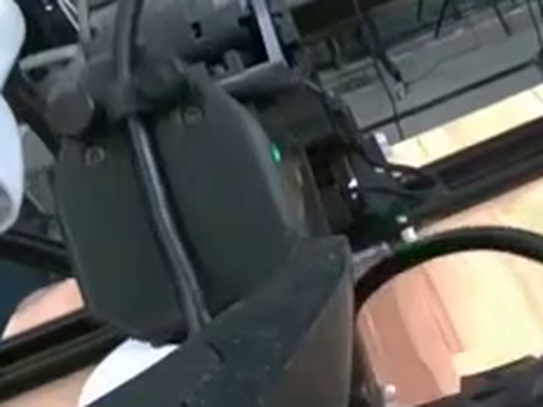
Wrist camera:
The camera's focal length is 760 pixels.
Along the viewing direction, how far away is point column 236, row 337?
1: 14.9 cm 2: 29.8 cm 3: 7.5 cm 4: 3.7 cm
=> 3
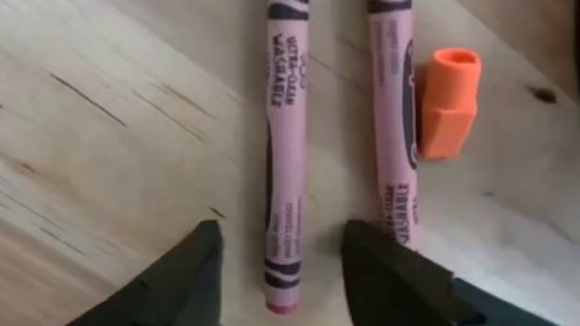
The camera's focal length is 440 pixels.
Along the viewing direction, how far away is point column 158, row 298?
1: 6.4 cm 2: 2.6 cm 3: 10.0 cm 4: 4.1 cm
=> 1
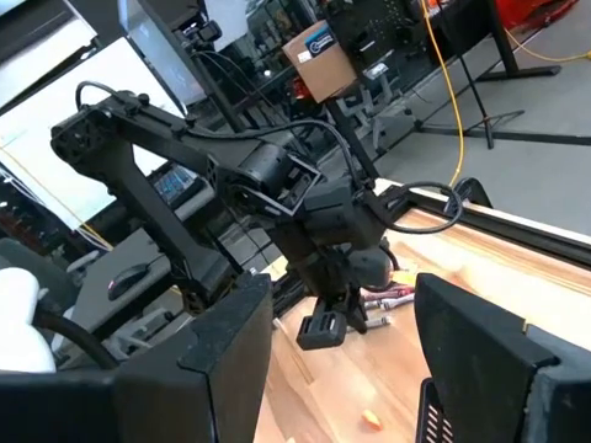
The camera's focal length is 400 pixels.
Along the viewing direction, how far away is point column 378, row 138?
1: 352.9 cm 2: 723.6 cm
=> 1
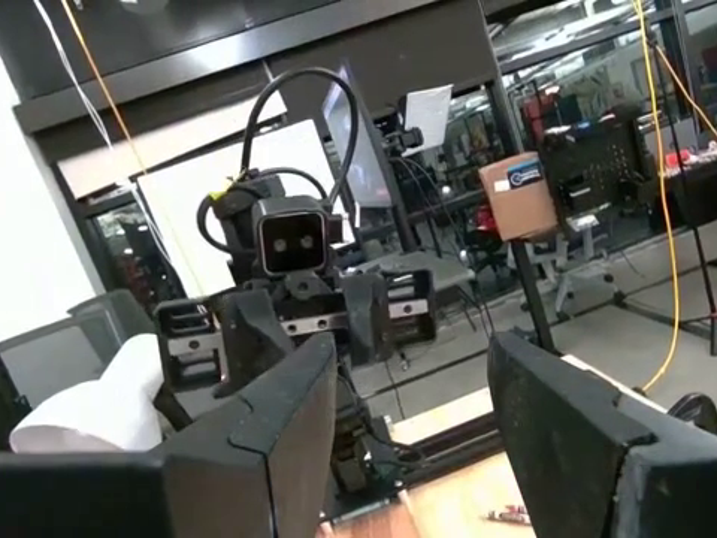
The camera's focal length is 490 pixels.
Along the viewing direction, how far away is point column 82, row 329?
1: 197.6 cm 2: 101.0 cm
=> 1
